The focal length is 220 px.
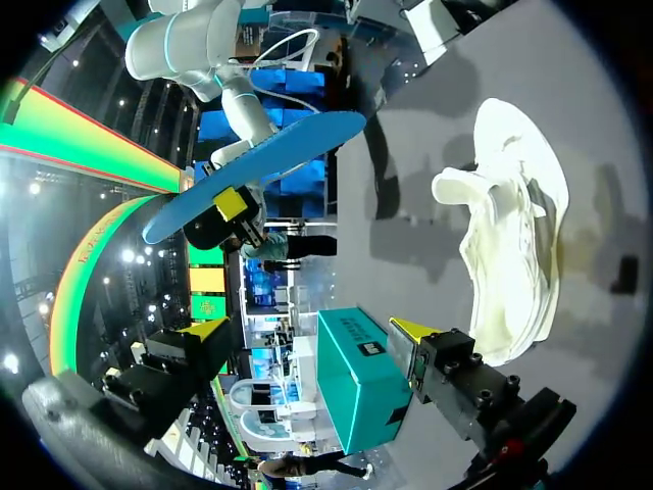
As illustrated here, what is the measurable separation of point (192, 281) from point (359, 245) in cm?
663.5

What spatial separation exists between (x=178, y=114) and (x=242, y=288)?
6.050 m

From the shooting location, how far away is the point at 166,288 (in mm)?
5390

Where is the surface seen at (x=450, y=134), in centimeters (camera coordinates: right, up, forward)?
(22.6, 18.6, 28.2)

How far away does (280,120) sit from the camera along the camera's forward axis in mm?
2108

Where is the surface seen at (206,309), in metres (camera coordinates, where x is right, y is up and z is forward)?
(-3.542, -2.117, 6.009)

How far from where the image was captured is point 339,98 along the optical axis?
2.625 metres

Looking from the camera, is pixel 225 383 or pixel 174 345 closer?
pixel 174 345

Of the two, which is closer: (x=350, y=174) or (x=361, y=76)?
(x=350, y=174)

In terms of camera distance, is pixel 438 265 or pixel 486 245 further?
pixel 438 265

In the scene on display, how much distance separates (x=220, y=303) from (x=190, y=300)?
1073mm

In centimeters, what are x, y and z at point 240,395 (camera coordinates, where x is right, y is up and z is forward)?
(-233.8, -459.2, 501.9)

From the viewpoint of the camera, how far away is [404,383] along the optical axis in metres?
0.354

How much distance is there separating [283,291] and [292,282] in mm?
412

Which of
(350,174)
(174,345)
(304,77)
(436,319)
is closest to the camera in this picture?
(174,345)

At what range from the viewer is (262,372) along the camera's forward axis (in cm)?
589.2

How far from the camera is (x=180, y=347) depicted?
6.1 cm

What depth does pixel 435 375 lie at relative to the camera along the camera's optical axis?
57 millimetres

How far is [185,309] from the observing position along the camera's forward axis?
594.4 centimetres

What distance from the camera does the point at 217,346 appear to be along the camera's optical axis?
8.6 cm

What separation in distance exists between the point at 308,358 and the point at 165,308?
180.43 inches

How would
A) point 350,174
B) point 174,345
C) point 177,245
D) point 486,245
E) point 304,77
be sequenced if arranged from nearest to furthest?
point 174,345 < point 486,245 < point 350,174 < point 304,77 < point 177,245

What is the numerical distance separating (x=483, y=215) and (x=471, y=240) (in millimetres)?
29
